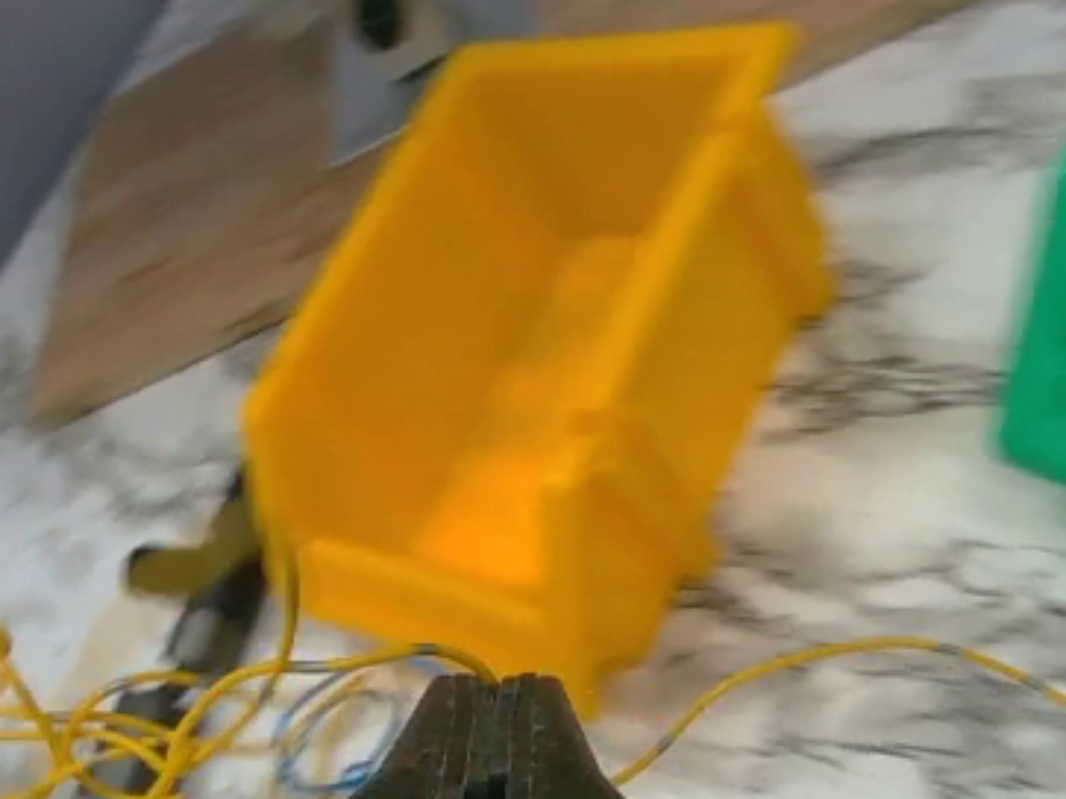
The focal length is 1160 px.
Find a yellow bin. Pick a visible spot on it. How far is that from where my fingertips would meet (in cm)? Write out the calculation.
Where the fingertips would meet: pixel (500, 708), depth ~ 14.9 cm
Yellow bin: pixel (503, 400), depth ~ 38.9 cm
Ahead = object depth - fingertip depth = 38.9 - 14.9 = 24.0 cm
Right of the fingertips ~ -0.9 cm
Down from the fingertips ~ -7.2 cm
Total distance = sqrt(ahead**2 + right**2 + down**2) = sqrt(24.0**2 + (-0.9)**2 + (-7.2)**2) = 25.1 cm
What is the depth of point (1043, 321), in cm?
24.4
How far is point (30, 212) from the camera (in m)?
0.693
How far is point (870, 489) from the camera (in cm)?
31.0
